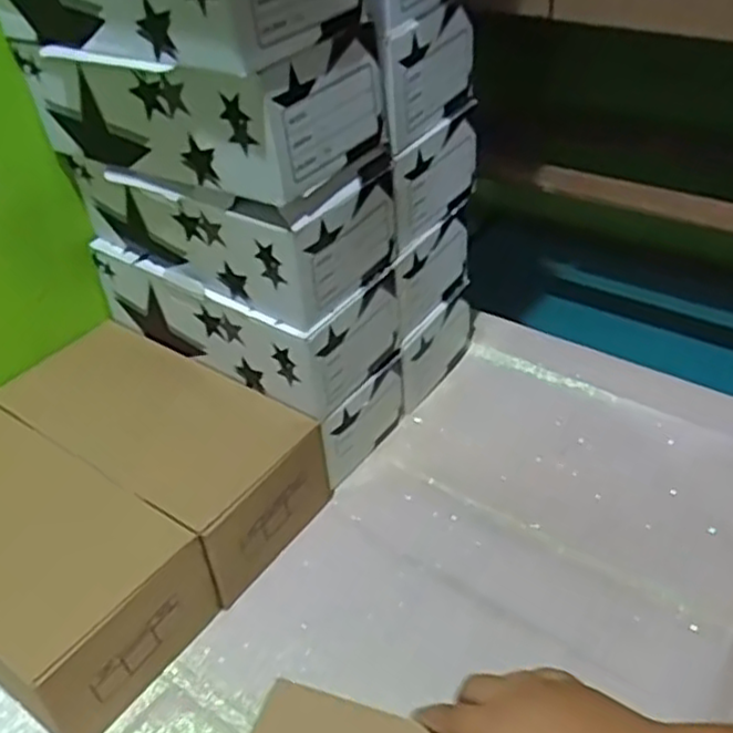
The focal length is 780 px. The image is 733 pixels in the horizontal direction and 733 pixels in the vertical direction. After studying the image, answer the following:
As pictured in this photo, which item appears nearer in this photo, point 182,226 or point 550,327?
point 182,226

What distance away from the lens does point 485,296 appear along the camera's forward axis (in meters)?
1.24

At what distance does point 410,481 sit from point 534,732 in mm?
343

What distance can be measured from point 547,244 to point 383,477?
65.8 cm

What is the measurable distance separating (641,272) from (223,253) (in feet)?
2.58

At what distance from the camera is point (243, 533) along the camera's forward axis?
59.6 cm

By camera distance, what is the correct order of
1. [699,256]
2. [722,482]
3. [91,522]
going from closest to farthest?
[91,522], [722,482], [699,256]

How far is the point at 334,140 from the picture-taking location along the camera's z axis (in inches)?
21.40

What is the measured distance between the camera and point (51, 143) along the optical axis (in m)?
0.66

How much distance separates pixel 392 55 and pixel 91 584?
43.4 cm

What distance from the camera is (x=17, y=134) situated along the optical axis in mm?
631

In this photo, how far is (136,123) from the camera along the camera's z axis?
1.857ft

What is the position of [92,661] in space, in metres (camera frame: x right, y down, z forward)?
(-0.184, 0.198, 0.522)

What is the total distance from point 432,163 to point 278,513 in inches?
12.56

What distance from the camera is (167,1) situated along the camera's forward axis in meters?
0.46

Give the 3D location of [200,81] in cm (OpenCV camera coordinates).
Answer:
(-10.7, -18.4, 50.1)

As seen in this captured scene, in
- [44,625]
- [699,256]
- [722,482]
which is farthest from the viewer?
[699,256]

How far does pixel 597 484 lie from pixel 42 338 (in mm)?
523

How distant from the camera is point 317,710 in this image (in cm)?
45.0

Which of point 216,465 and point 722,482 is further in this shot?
point 722,482

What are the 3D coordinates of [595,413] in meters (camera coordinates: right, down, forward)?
(0.222, 0.046, 0.755)

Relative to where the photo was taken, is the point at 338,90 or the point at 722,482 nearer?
the point at 338,90

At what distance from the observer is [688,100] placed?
2.879 ft
